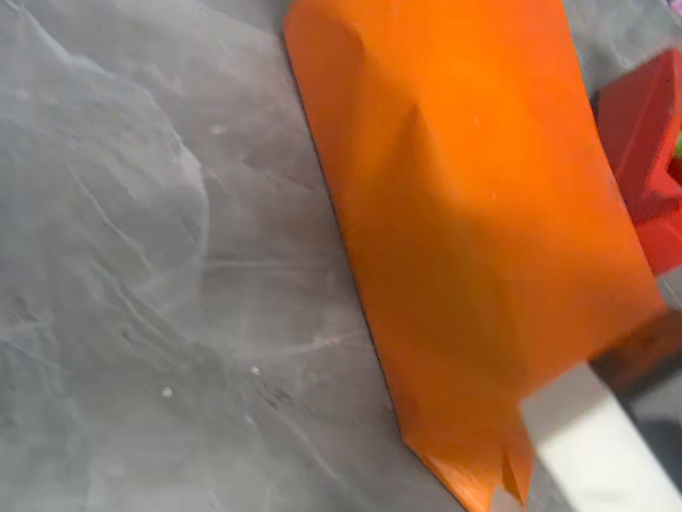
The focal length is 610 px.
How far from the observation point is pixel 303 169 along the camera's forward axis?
0.313 metres

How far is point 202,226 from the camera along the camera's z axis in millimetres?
269

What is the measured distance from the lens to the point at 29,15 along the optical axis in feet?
0.831

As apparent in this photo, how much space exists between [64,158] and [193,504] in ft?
0.450

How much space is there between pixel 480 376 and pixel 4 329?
179 mm

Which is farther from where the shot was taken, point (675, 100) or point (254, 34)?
point (675, 100)

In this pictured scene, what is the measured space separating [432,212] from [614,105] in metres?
0.295

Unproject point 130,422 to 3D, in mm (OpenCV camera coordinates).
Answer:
(-79, 58, 226)

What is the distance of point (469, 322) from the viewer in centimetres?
25.0

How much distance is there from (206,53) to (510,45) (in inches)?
5.83

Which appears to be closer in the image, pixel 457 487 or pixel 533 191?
pixel 533 191

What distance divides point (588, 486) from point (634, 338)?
3.7 centimetres

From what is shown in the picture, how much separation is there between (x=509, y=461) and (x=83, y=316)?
0.707ft

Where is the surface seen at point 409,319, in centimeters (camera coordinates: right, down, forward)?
(3.0, 2.7, 27.6)

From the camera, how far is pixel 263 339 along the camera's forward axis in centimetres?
26.9

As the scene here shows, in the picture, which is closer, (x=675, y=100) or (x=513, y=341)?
(x=513, y=341)

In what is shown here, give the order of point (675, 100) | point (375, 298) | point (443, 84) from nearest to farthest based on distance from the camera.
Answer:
point (443, 84), point (375, 298), point (675, 100)

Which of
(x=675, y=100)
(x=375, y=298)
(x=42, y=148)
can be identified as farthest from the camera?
(x=675, y=100)

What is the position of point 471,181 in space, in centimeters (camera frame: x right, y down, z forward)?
(5.4, -2.9, 25.6)

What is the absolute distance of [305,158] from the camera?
316 millimetres

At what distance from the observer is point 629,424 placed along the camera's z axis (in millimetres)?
131

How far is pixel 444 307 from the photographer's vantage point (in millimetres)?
258

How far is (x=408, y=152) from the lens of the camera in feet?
0.867
